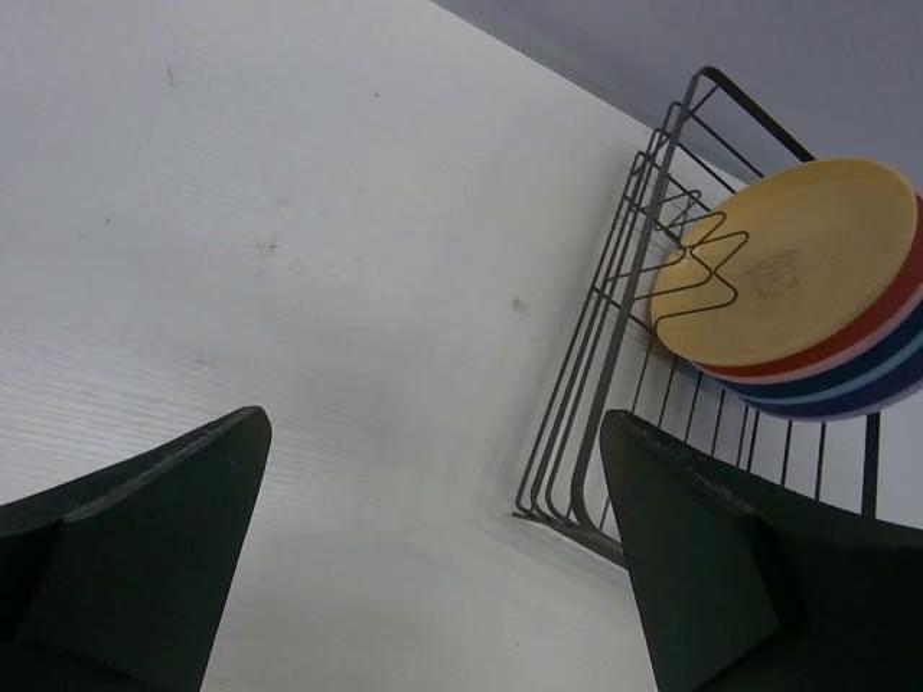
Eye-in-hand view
Suppose the gripper doesn't move. Would the plate at (828, 227) need to move left to come in line with it? Answer yes or no. Answer: yes
State which way the rack at (678, 404) must move sideways for it to be horizontally centred in the photo. Answer: left
For moving the plate at (828, 227) to the rack at (678, 404), state the direction in the image: up or down. Answer: down
